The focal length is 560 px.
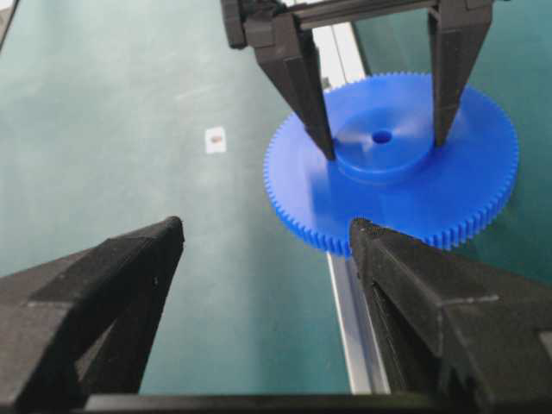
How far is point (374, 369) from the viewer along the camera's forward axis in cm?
34.1

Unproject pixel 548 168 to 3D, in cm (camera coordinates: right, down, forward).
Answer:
(20.9, -3.6, 42.4)

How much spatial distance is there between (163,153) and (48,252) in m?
0.129

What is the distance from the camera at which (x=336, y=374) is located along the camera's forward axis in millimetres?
356

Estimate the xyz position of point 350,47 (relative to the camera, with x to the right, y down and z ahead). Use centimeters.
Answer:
(7.2, -15.5, 51.7)

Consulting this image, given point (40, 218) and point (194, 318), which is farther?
point (40, 218)

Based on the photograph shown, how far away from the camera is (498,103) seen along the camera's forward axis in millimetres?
471

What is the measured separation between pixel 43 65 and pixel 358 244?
22.48 inches

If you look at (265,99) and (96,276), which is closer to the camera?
(96,276)

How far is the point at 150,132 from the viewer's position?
523 millimetres

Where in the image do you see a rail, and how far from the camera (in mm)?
[353, 331], 357 mm

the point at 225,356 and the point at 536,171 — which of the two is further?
the point at 536,171

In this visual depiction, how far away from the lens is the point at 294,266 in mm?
410

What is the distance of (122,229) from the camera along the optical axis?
45.8cm

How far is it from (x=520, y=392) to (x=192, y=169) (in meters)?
0.425

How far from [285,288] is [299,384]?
7.1 cm

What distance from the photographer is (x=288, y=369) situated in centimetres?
36.4

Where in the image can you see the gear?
[393, 168]

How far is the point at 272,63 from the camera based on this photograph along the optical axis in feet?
0.846
